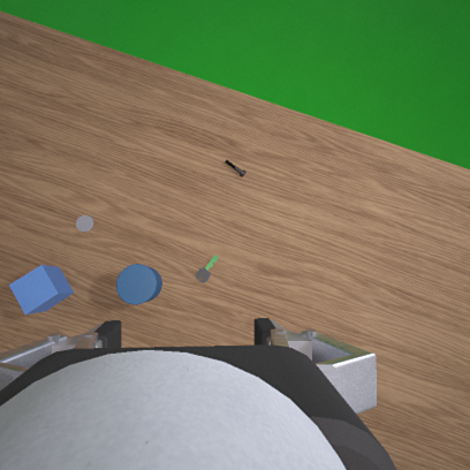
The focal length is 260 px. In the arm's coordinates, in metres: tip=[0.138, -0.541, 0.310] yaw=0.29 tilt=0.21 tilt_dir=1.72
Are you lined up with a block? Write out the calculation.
Block: pixel (40, 289)
Spot straight below the gripper: (194, 305)
Error right in the image ≈ -0.185 m
Error up in the image ≈ 0.025 m
Image right, in the arm's axes = (cos(yaw), sin(yaw)) = (cos(0.29), sin(0.29)) = (0.958, 0.286)
Image up, in the arm's axes = (-sin(yaw), cos(yaw)) = (-0.286, 0.958)
Move = error right × image right + error up × image up = -0.185 × (0.958, 0.286) + 0.025 × (-0.286, 0.958) = (-0.184, -0.029) m
Goal = tip + move = (0.138, -0.541) + (-0.184, -0.029) = (-0.046, -0.570) m
Distance to move = √((-0.184)² + (-0.029)²) = 0.186 m
Lined up (within 0.02 m)? 0.186 ≥ 0.02, so no
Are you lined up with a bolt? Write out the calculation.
Bolt: pixel (236, 168)
Spot straight below the gripper: (194, 305)
Error right in the image ≈ 0.063 m
Error up in the image ≈ 0.202 m
Image right, in the arm's axes = (cos(yaw), sin(yaw)) = (cos(0.29), sin(0.29)) = (0.958, 0.286)
Image up, in the arm's axes = (-sin(yaw), cos(yaw)) = (-0.286, 0.958)
Move = error right × image right + error up × image up = 0.063 × (0.958, 0.286) + 0.202 × (-0.286, 0.958) = (0.003, 0.212) m
Goal = tip + move = (0.138, -0.541) + (0.003, 0.212) = (0.141, -0.329) m
Distance to move = √(0.003² + 0.212²) = 0.212 m
Lined up (within 0.02 m)? 0.212 ≥ 0.02, so no
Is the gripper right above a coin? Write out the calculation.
Coin: pixel (84, 224)
Spot straight below the gripper: (194, 305)
Error right in the image ≈ -0.159 m
Error up in the image ≈ 0.115 m
Image right, in the arm's axes = (cos(yaw), sin(yaw)) = (cos(0.29), sin(0.29)) = (0.958, 0.286)
Image up, in the arm's axes = (-sin(yaw), cos(yaw)) = (-0.286, 0.958)
Move = error right × image right + error up × image up = -0.159 × (0.958, 0.286) + 0.115 × (-0.286, 0.958) = (-0.185, 0.065) m
Goal = tip + move = (0.138, -0.541) + (-0.185, 0.065) = (-0.047, -0.476) m
Distance to move = √((-0.185)² + 0.065²) = 0.196 m
Lined up (within 0.02 m)? 0.196 ≥ 0.02, so no
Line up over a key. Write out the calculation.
Key: pixel (205, 271)
Spot straight below the gripper: (194, 305)
Error right in the image ≈ 0.015 m
Error up in the image ≈ 0.047 m
Image right, in the arm's axes = (cos(yaw), sin(yaw)) = (cos(0.29), sin(0.29)) = (0.958, 0.286)
Image up, in the arm's axes = (-sin(yaw), cos(yaw)) = (-0.286, 0.958)
Move = error right × image right + error up × image up = 0.015 × (0.958, 0.286) + 0.047 × (-0.286, 0.958) = (0.001, 0.049) m
Goal = tip + move = (0.138, -0.541) + (0.001, 0.049) = (0.139, -0.492) m
Distance to move = √(0.001² + 0.049²) = 0.049 m
Lined up before moving (within 0.02 m)? 0.049 ≥ 0.02, so no
